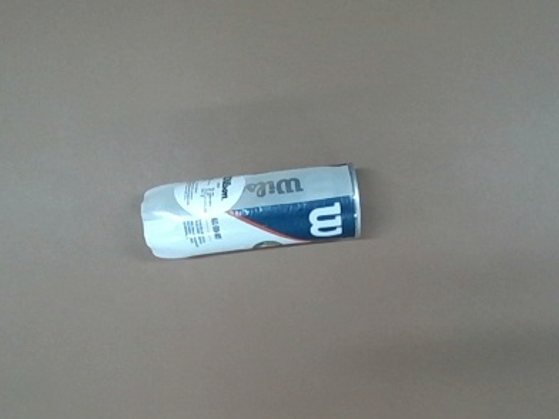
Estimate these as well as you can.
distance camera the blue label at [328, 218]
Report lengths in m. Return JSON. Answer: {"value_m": 0.527}
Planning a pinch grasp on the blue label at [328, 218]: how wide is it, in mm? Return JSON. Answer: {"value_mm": 34}
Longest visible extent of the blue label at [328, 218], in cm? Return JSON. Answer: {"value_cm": 10.0}
